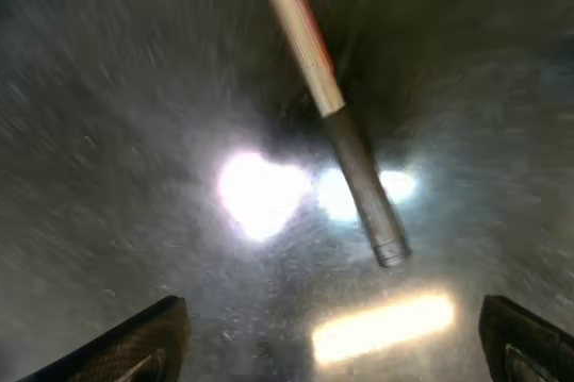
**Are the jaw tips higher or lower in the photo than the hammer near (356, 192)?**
lower

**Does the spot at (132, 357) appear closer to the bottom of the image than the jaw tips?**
yes

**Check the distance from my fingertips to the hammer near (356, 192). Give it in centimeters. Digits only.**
7.6

